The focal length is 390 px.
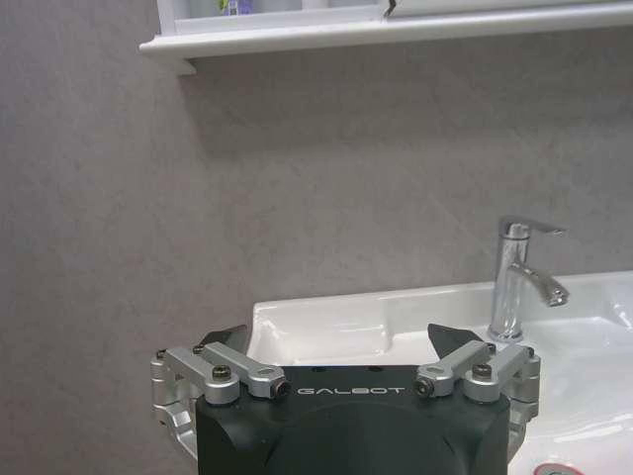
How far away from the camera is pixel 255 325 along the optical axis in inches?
24.81

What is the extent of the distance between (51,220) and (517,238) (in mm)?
719

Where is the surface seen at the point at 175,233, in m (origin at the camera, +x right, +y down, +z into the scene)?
(-0.234, -0.016, 0.637)

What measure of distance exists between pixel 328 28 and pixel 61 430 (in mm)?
822

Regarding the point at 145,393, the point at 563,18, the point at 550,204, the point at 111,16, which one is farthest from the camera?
the point at 145,393

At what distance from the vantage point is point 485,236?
648mm

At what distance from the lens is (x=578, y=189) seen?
0.636 meters

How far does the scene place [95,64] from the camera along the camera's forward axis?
57.6cm

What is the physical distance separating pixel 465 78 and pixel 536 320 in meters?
0.410

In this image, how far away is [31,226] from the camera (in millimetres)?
630

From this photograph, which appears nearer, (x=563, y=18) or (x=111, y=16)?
(x=563, y=18)

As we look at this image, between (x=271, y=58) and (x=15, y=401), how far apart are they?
0.750m

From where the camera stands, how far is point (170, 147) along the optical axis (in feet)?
1.985

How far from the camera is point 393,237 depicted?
0.643 meters

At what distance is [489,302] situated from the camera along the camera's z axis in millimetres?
649

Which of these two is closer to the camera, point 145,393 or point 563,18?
point 563,18

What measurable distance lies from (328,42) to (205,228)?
33.6cm

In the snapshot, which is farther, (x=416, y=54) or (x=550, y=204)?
(x=550, y=204)

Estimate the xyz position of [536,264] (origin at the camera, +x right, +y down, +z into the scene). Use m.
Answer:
(0.370, 0.037, 0.663)

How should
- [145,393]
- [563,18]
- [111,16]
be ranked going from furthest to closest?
[145,393]
[111,16]
[563,18]

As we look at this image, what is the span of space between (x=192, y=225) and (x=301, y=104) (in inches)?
10.14

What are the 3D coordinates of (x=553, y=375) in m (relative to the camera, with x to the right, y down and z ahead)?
(0.340, 0.192, 0.565)

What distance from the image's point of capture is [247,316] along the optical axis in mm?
671
